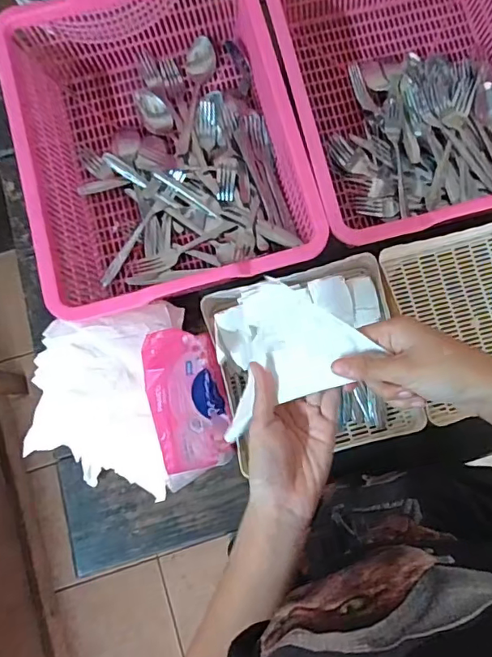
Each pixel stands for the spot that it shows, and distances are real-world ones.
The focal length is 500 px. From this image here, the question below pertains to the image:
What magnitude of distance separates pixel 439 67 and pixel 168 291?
44.7 cm

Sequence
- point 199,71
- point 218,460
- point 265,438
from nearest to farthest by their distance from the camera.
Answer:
point 265,438, point 218,460, point 199,71

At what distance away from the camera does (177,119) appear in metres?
0.685

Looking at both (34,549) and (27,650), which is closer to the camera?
(27,650)

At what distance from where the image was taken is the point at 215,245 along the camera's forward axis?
0.651 meters

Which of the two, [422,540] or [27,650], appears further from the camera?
[27,650]

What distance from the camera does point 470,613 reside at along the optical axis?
241 millimetres

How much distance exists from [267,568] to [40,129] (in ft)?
1.847

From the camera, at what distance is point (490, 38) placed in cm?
62.4

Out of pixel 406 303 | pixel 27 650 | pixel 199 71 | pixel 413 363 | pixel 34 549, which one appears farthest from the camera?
pixel 34 549

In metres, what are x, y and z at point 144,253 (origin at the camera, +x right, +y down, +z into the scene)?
(-0.125, -0.095, 0.659)

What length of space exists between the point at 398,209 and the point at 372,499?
13.98 inches

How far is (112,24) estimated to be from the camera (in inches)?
25.93

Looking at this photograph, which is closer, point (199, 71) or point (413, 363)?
point (413, 363)

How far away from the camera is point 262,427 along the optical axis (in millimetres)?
371

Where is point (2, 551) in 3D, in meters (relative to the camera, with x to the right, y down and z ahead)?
(-0.484, 0.451, 1.078)

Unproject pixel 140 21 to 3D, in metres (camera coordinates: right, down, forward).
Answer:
(-0.130, -0.388, 0.660)

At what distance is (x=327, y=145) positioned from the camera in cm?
64.6

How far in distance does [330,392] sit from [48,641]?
106.3cm

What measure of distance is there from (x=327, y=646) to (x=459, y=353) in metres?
0.192

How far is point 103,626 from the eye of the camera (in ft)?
4.138

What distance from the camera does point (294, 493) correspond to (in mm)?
358

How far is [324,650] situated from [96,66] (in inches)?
28.92
